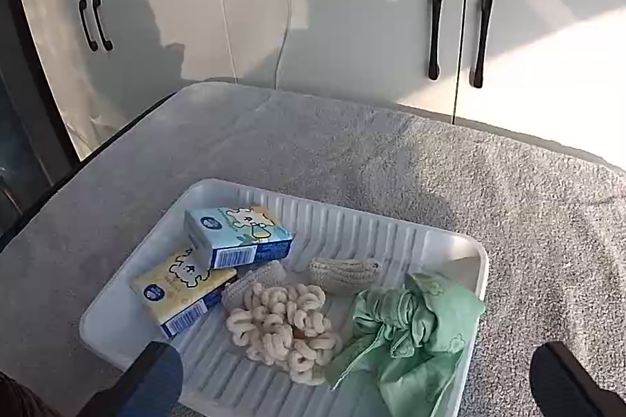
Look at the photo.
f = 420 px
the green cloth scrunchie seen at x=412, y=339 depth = 10 inches
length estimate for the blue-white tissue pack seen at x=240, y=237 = 3 inches
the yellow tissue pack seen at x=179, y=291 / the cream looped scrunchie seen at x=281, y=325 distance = 4 inches
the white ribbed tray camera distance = 11 inches
